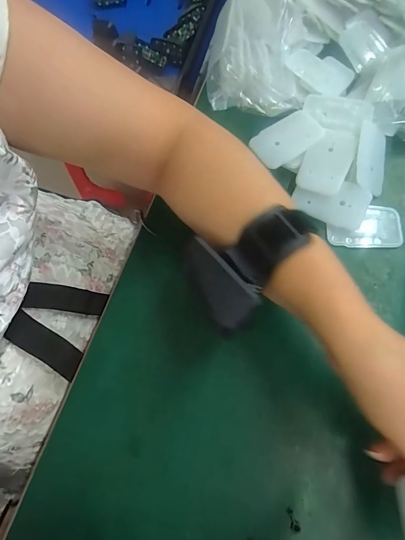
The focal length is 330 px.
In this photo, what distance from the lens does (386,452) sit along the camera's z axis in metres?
0.20

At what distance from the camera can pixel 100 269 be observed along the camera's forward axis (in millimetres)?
371

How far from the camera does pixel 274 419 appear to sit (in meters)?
0.29

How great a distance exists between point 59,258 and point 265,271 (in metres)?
0.22

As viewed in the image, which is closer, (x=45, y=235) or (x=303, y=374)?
(x=303, y=374)

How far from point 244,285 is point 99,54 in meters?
0.18

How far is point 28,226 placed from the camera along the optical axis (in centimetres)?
22.0

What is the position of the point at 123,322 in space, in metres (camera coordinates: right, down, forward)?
(-0.072, 0.048, 0.314)

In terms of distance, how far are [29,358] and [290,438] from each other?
0.764ft

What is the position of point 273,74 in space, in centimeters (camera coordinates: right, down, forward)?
(7.2, -19.6, 31.3)

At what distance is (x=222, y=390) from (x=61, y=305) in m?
0.17

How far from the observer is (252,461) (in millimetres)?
278

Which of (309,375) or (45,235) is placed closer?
(309,375)

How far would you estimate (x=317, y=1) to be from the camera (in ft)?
1.08

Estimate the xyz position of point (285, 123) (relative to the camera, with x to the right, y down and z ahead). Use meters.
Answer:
(0.084, -0.148, 0.315)

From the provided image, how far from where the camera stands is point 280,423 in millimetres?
285

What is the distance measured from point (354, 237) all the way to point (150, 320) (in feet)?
0.67

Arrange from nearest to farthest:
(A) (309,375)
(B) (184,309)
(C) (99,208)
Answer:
(A) (309,375) → (B) (184,309) → (C) (99,208)

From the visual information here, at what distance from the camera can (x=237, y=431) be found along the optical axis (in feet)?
0.96

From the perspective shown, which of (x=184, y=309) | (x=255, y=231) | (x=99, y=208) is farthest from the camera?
(x=99, y=208)

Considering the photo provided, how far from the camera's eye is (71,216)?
411 mm

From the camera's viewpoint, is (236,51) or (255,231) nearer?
(255,231)

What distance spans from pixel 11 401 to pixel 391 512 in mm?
306
